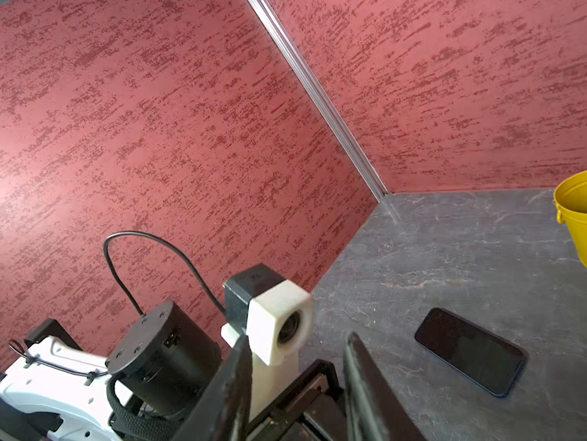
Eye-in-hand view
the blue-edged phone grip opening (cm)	7
